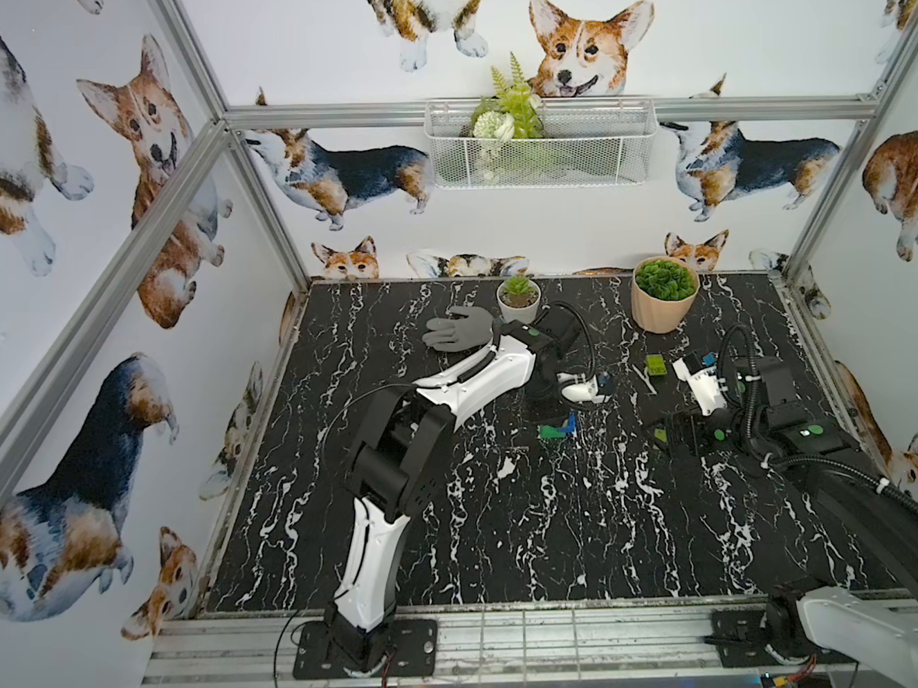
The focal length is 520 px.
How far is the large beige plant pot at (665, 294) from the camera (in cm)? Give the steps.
True size ≈ 16.4 cm
Endpoints: (665, 255), (665, 332)
Size in pixels = 332 - 255 = 77 px
Distance from the camera = focal length × true size / size in pixels = 520 × 16.4 / 77 = 110.8 cm
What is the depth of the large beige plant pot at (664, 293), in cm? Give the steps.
True size ≈ 13.6 cm
Endpoints: (631, 293), (698, 293)
Size in pixels = 698 - 631 = 67 px
Distance from the camera = focal length × true size / size in pixels = 520 × 13.6 / 67 = 105.6 cm
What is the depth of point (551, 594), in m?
0.80
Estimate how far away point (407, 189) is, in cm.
110.9
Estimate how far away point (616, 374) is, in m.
1.07
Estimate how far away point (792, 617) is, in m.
0.67
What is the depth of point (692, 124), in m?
1.00
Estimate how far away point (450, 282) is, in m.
1.25
